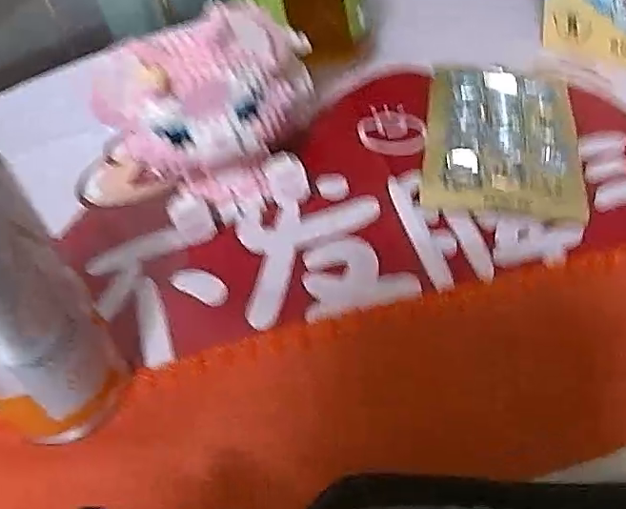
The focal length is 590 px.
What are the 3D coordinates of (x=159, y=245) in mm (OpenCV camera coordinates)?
(-66, -5, 251)

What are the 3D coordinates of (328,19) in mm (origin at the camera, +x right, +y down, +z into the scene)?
(10, -123, 288)

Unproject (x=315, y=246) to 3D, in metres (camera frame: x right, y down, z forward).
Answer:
(0.001, -0.003, 0.236)

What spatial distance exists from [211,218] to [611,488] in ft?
0.602

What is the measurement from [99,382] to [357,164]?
14.9 cm

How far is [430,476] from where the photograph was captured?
153 millimetres

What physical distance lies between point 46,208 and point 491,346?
22.9 centimetres

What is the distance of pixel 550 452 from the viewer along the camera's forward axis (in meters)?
0.165

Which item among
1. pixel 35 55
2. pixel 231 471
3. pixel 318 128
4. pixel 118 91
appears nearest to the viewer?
pixel 231 471

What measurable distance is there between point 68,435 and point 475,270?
0.162 m

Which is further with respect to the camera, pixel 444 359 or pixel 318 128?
pixel 318 128

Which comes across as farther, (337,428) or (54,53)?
(54,53)

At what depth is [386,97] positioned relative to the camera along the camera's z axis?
30.2 cm

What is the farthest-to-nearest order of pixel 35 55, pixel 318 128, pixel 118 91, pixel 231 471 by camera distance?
1. pixel 35 55
2. pixel 318 128
3. pixel 118 91
4. pixel 231 471

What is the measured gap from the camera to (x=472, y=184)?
0.243 m

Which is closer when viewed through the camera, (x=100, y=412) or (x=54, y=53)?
(x=100, y=412)

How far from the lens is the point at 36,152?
0.329 meters

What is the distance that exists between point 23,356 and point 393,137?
0.629 ft

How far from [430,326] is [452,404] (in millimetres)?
32

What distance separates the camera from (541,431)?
170 mm

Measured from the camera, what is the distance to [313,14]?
0.284 m

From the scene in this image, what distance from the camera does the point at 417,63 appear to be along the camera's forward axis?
32.2cm

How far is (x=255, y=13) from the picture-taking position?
223 millimetres
